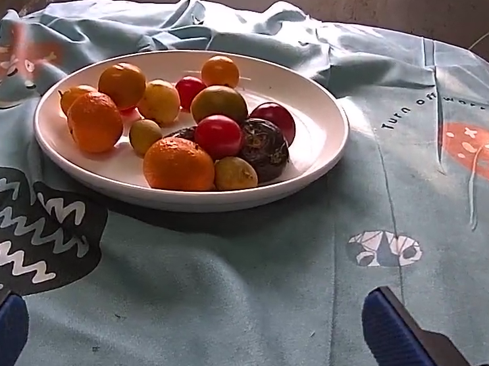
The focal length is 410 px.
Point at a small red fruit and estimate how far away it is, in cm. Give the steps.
Location: (274, 112)
Edge pixels: (258, 105), (296, 132)
Size in pixels = √((296 − 258)² + (132 − 105)²) = 47 px
Physical size ≈ 3.5 cm
Depth = focal length × physical size ÷ size in pixels = 410 × 3.5 ÷ 47 = 30.5 cm
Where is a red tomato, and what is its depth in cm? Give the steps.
Location: (220, 136)
Edge pixels: (195, 137), (242, 137)
Size in pixels = 242 − 195 = 47 px
Physical size ≈ 3.0 cm
Depth = focal length × physical size ÷ size in pixels = 410 × 3.0 ÷ 47 = 26.2 cm
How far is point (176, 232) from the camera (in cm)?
23.7
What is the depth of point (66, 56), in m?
0.453
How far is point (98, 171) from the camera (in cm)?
28.5
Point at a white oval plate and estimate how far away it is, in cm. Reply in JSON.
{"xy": [322, 130], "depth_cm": 32.6}
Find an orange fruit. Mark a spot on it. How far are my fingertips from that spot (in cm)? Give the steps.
Where the fingertips would meet: pixel (201, 289), depth ≈ 12.9 cm
Orange fruit: pixel (176, 165), depth ≈ 23.2 cm
Ahead = object depth − fingertip depth = 23.2 − 12.9 = 10.3 cm
Right of the fingertips ≈ -1.4 cm
Down from the fingertips ≈ -4.3 cm
Distance = √(ahead² + right² + down²) = √(10.3² + (-1.4)² + (-4.3)²) = 11.2 cm
